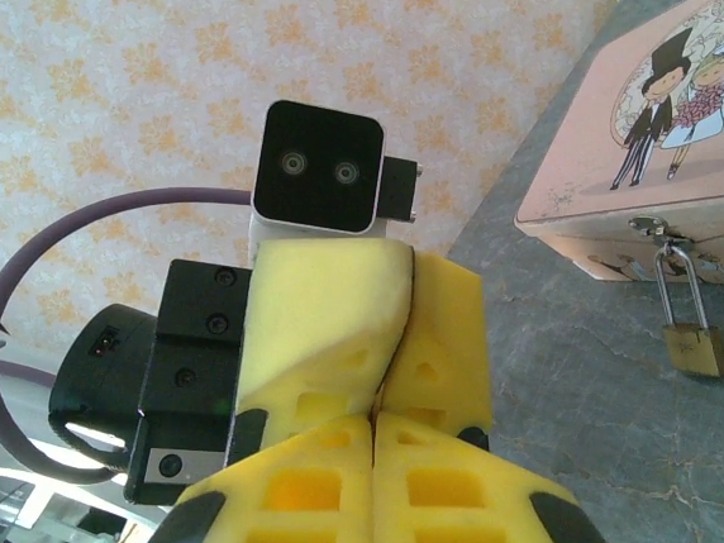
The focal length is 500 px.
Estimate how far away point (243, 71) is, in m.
0.65
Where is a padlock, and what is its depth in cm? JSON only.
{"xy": [695, 344], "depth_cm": 26.9}
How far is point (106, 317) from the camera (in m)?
0.21
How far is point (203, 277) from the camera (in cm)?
14.8
